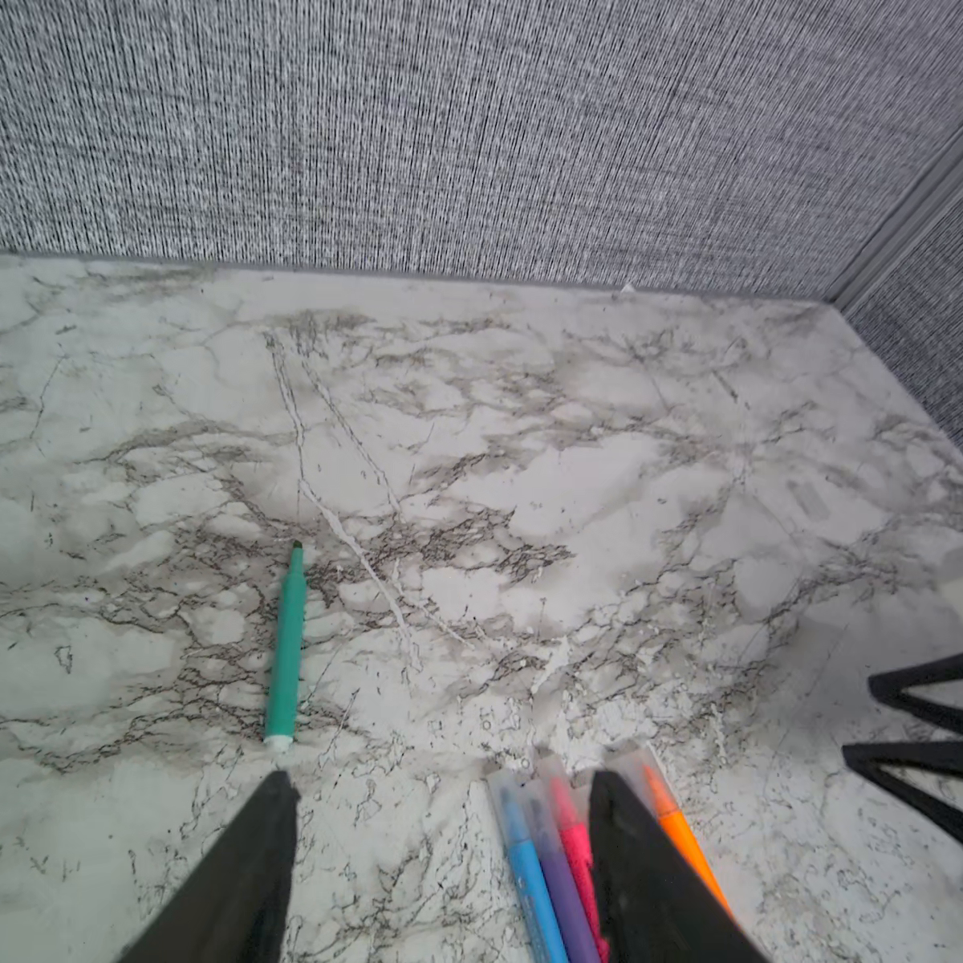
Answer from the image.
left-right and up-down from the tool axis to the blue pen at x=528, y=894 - 5cm right; 21cm down
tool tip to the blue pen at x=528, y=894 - 24cm
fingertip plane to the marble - 34cm
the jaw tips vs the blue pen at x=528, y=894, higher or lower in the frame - Higher
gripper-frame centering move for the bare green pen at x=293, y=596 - 9cm left; 12cm down
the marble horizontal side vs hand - Right
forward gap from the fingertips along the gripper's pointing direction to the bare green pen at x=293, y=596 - 21cm
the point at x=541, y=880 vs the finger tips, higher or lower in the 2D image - Lower
